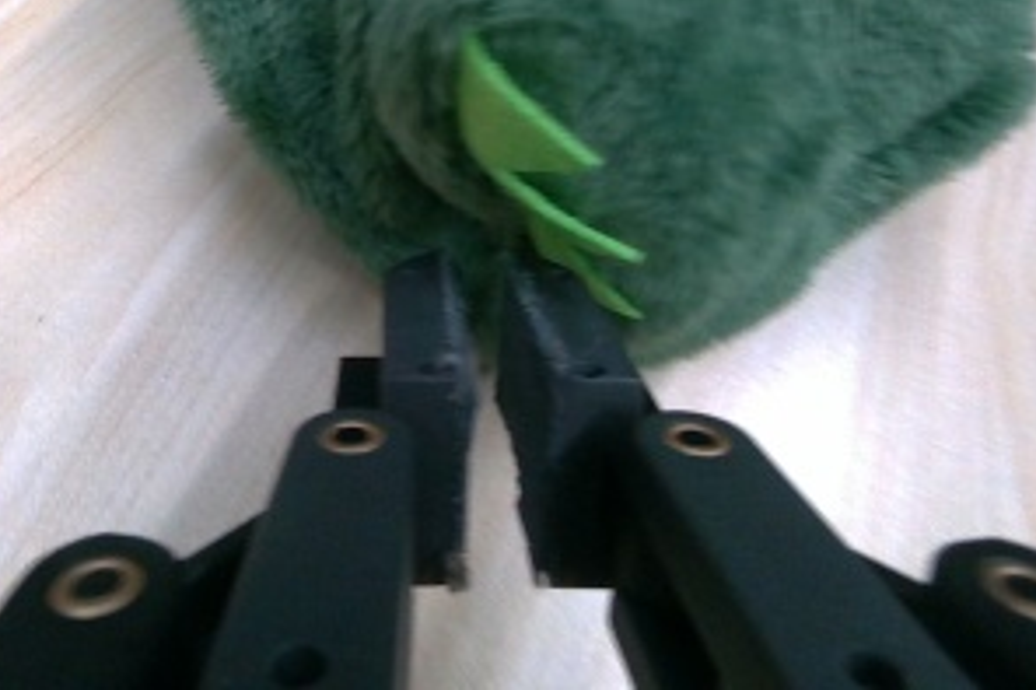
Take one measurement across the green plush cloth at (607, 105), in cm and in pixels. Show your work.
True size ≈ 12.4 cm
Endpoints: (229, 105), (1027, 105)
Apparent size = 1027 − 229 = 798 px
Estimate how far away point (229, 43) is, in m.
0.118
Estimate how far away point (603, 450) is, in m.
0.076
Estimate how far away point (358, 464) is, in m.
0.066
